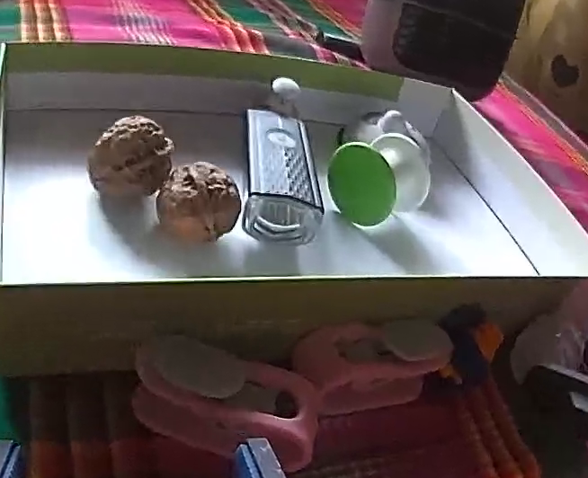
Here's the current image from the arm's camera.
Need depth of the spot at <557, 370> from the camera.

17.1 centimeters

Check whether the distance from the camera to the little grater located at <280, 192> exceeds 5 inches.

Yes

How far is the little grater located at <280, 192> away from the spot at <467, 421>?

9.9 centimeters

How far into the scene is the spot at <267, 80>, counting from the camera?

26.2 centimeters

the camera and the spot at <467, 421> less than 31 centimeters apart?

Yes

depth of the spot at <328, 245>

21.3 centimeters

